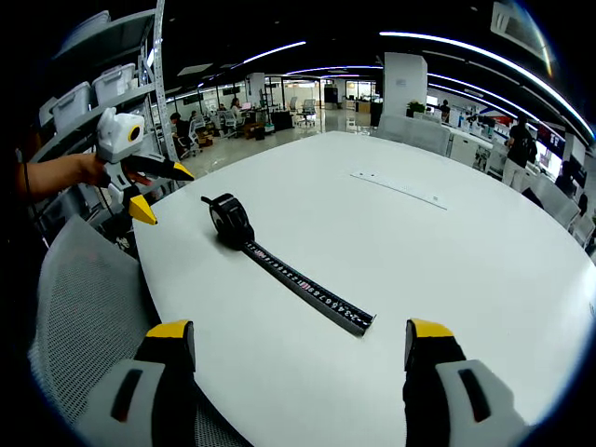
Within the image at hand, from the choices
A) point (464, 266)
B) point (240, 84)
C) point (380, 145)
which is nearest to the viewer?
point (464, 266)

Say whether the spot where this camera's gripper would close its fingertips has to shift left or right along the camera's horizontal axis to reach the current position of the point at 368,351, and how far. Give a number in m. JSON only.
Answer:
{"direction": "right", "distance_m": 0.074}

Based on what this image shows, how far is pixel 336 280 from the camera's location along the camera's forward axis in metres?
0.277

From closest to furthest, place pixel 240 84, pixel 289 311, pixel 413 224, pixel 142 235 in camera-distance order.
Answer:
pixel 289 311, pixel 413 224, pixel 142 235, pixel 240 84

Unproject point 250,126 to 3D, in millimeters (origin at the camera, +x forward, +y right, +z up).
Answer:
(4491, -1316, 2684)

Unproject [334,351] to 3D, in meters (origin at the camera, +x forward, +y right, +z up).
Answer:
(0.195, 0.038, -0.142)

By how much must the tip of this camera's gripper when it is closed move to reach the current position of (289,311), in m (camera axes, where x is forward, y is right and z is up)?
(0.117, -0.020, -0.046)

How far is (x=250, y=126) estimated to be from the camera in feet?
14.680

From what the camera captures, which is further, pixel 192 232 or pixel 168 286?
pixel 192 232

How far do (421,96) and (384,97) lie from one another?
104.4 cm

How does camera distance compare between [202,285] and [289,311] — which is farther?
[202,285]

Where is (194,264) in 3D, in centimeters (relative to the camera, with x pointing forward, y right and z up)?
(31.5, -19.4, -6.2)

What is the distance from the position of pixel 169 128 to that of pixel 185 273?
949mm

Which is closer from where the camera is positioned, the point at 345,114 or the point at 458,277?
the point at 458,277

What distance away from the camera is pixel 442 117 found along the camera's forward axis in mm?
3417

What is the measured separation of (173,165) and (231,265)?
8.22 inches

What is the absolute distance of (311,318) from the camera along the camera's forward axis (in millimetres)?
233

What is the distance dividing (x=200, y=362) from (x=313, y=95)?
6.920 m

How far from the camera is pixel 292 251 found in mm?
330

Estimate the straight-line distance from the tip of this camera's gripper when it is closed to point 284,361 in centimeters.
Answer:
11.2

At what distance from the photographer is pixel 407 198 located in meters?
0.448

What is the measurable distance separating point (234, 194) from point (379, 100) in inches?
230.19

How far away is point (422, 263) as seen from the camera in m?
0.286

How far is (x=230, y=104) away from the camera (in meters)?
5.117

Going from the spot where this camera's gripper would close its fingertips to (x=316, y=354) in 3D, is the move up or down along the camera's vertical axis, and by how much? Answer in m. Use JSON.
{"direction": "down", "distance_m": 0.082}

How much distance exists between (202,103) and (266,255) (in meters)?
6.733

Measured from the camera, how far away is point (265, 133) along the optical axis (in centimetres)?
469.2
